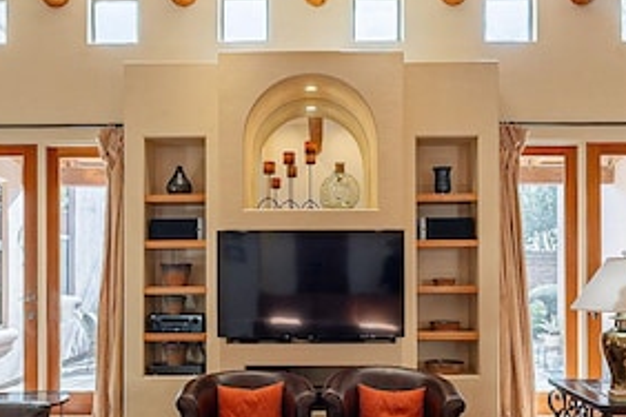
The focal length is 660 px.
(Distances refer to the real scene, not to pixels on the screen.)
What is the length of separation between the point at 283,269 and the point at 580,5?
349 centimetres

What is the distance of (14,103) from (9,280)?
159 centimetres

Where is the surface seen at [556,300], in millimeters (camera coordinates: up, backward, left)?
(-862, -6029, -2227)

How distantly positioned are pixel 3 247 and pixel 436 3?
14.6 ft

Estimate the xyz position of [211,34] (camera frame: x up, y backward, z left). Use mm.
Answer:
(1508, -5908, 892)

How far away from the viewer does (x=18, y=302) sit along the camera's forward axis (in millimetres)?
5907

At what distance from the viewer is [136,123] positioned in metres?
5.51

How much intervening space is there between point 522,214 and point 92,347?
4082 mm

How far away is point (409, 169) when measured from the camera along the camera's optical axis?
545cm

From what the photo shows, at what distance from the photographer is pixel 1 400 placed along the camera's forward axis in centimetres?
391

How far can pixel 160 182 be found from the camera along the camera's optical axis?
585 cm

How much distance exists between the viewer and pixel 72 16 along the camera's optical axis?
593 cm

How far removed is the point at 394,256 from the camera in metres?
5.21

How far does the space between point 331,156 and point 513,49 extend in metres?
1.84

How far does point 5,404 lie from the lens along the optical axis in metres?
3.54

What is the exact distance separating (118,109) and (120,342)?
2.04 meters

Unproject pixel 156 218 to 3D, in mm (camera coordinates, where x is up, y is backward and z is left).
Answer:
(-102, -5718, 1366)

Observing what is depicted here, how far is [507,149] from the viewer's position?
18.5 feet
